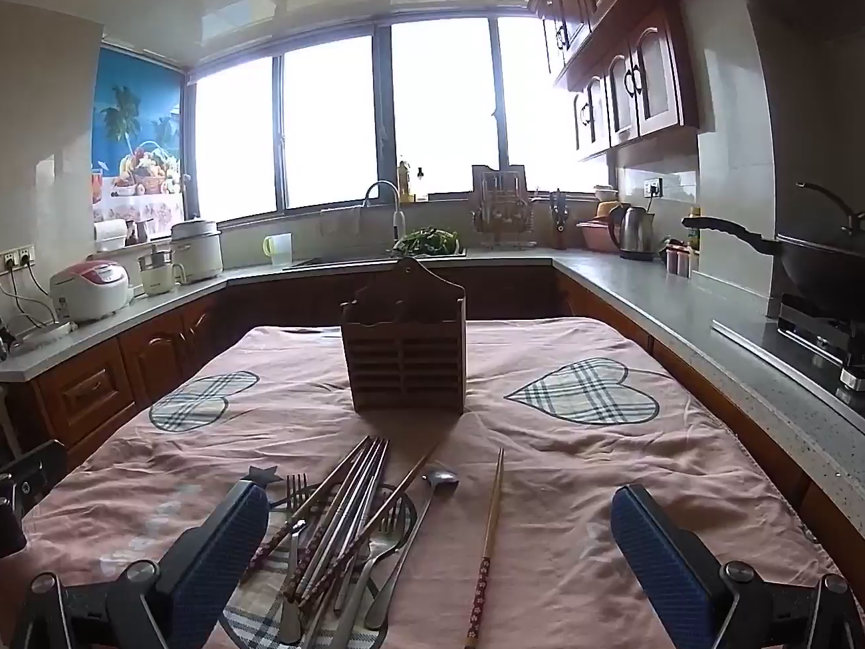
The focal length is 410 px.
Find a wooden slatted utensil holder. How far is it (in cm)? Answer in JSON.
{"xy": [404, 325], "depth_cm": 47.5}
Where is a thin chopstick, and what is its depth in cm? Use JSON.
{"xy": [327, 484], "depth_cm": 37.0}
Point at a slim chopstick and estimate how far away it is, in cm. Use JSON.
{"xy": [496, 487], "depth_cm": 35.1}
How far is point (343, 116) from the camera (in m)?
2.069
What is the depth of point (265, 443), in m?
0.438
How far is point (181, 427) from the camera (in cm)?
47.8
